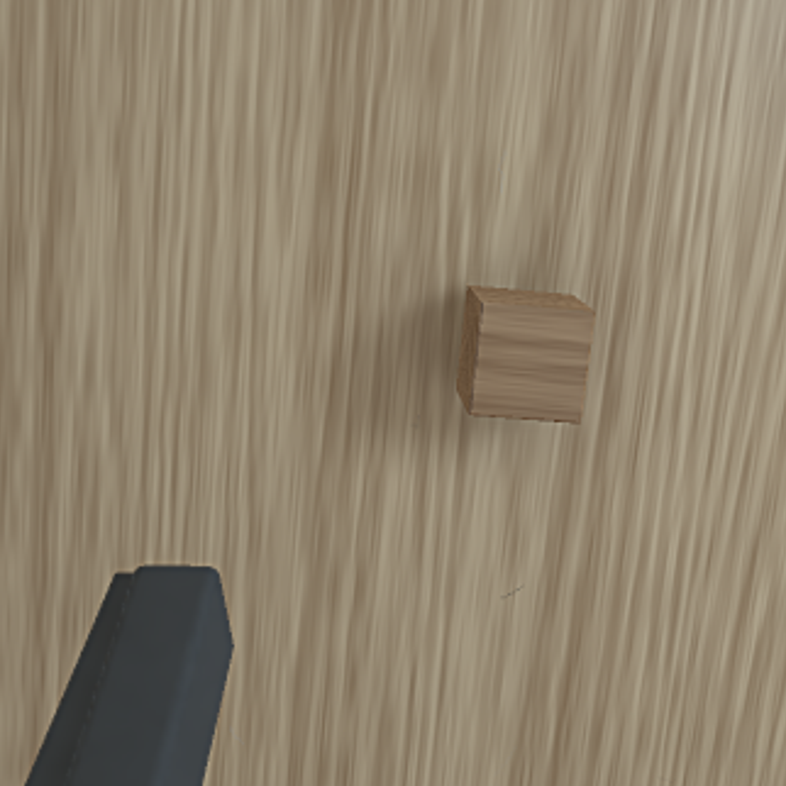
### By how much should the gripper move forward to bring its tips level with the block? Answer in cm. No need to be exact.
17

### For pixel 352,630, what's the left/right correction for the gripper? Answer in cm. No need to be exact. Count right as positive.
-5

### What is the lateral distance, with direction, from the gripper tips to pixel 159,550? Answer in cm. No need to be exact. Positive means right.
-11

